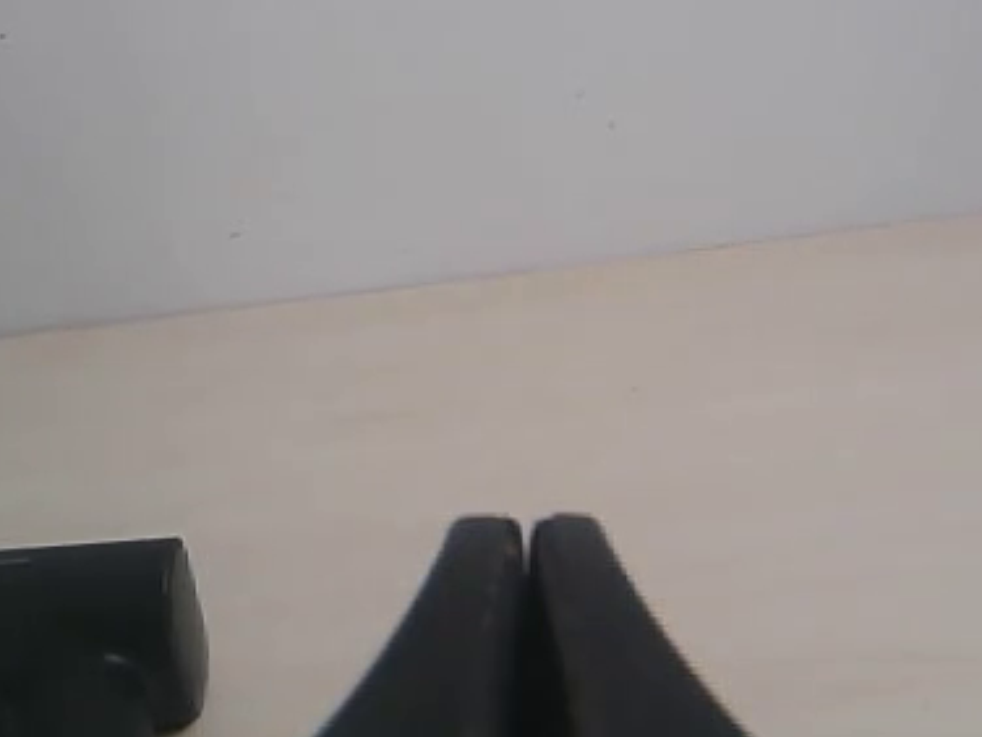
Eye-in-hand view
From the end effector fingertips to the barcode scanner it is 32 centimetres.
